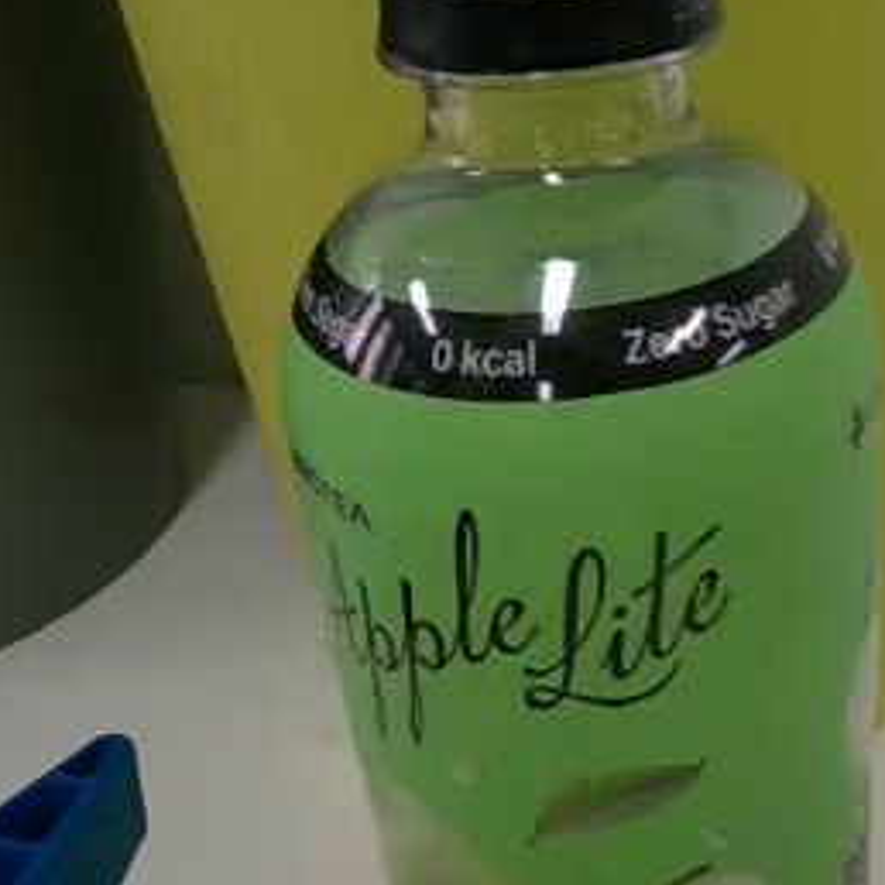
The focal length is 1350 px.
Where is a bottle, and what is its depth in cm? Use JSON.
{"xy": [584, 454], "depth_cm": 11.4}
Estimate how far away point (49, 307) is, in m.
0.324
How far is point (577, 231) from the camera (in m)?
0.118
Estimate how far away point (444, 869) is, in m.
0.142
